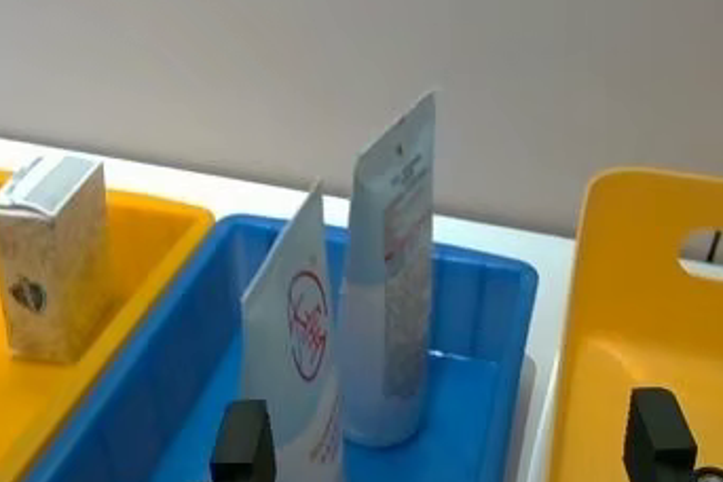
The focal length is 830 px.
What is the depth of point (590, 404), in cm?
44.6
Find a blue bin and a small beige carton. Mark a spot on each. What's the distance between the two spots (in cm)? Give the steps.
Blue bin: at (138, 434), depth ≈ 37.8 cm
Small beige carton: at (49, 223), depth ≈ 38.3 cm
Offset in the image plane ≈ 10.6 cm
Depth offset = 38.3 - 37.8 = 0.5 cm
Total distance = √(offset in the image plane² + depth offset²) = √(10.6² + 0.5²) = 10.6 cm
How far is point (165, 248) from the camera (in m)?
0.472
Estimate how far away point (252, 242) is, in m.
0.466
